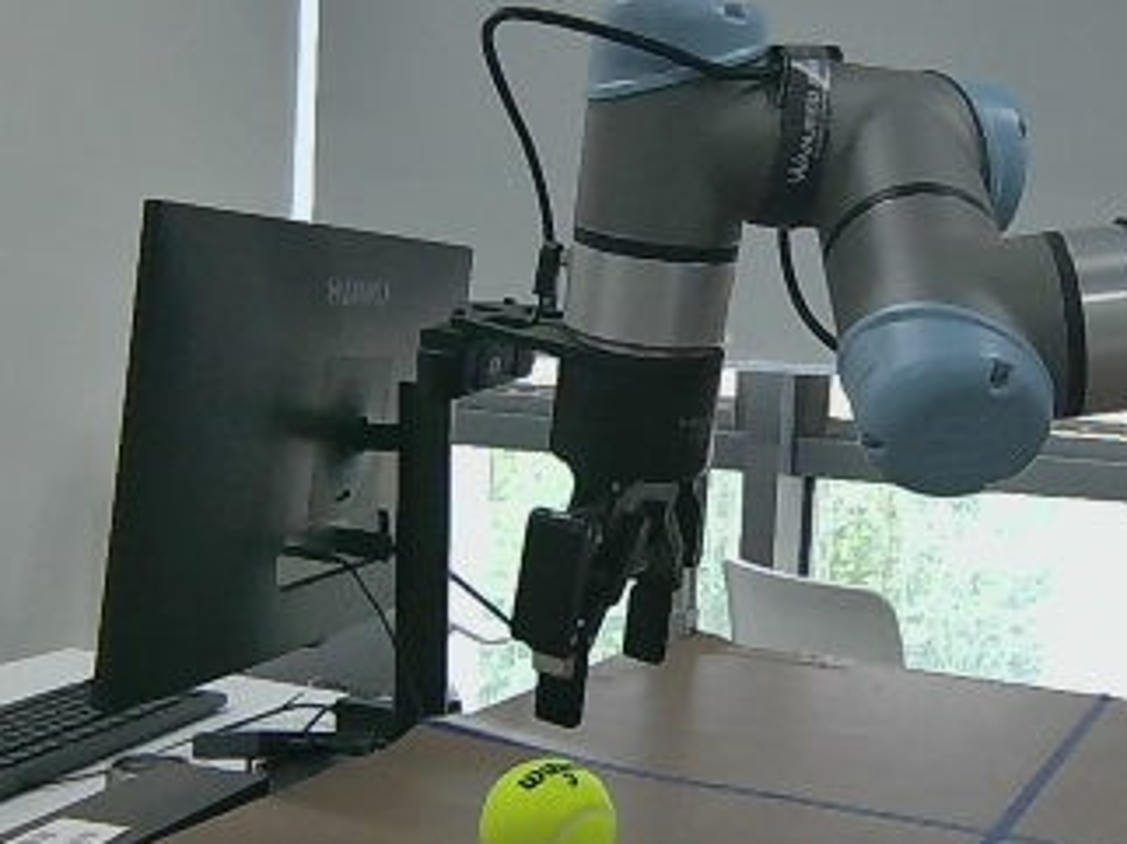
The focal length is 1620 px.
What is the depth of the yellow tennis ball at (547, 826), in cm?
80.4
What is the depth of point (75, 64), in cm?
229.0
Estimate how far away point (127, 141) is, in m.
2.392
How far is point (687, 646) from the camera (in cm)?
140.6
